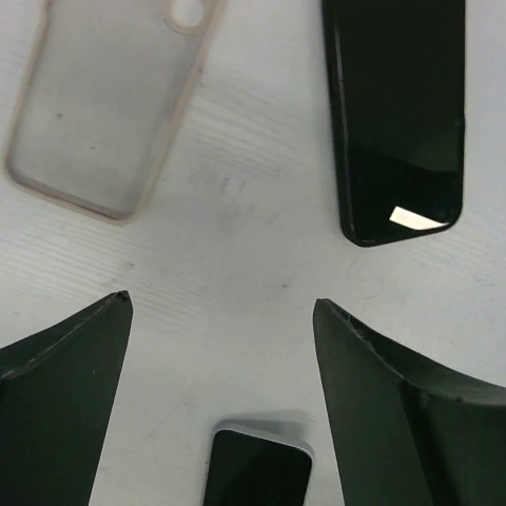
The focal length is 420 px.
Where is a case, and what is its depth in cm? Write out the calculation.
Position in the image: (115, 65)
Opposite edges: (33, 60), (181, 114)
Size in pixels = √((181 - 33)² + (114 - 60)²) = 158 px
Physical size ≈ 7.8 cm
Depth = focal length × physical size / size in pixels = 420 × 7.8 / 158 = 20.7 cm
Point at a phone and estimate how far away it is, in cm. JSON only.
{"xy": [258, 466], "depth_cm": 29.7}
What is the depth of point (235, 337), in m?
0.271
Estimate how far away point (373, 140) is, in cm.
23.3
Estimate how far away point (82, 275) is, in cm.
24.4
